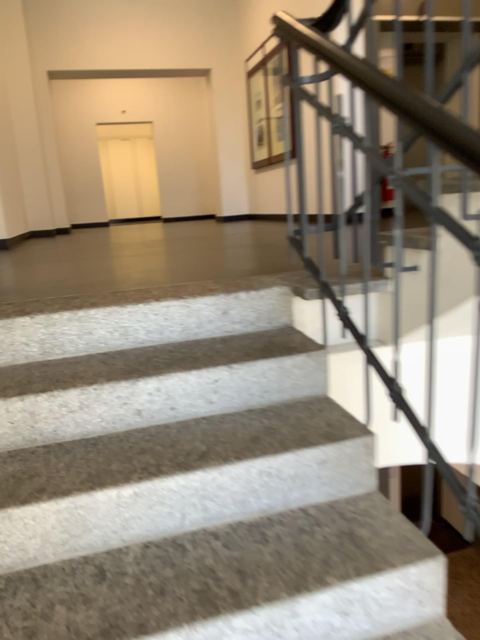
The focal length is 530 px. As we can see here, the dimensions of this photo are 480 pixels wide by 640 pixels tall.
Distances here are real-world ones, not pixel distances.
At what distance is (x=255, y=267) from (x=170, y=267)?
44 cm

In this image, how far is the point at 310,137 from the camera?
189 cm

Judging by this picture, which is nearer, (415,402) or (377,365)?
(377,365)

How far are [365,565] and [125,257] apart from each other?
2336 mm

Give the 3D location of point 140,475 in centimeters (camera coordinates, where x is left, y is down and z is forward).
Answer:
(24, 39, 129)

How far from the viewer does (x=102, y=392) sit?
1.50 meters

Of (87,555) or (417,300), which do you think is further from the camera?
(417,300)

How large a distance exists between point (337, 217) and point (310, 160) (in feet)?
0.79

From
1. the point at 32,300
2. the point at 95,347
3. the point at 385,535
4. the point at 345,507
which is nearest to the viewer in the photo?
the point at 385,535

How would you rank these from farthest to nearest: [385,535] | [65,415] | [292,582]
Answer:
1. [65,415]
2. [385,535]
3. [292,582]

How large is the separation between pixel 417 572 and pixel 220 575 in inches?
17.0

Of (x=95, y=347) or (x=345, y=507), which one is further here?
(x=95, y=347)

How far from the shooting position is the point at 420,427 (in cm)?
131

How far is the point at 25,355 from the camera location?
1719 millimetres

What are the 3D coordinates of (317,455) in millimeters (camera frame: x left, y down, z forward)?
(-205, 371, 1381)

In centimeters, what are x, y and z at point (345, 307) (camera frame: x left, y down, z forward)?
(-39, -2, 194)

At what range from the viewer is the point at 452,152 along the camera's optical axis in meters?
1.08

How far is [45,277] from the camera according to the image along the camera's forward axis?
2.50 meters

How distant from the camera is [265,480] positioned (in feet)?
4.44

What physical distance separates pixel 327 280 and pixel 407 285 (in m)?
0.29

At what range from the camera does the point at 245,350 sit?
172 centimetres

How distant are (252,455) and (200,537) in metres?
0.24

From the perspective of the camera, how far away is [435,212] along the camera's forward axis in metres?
1.19
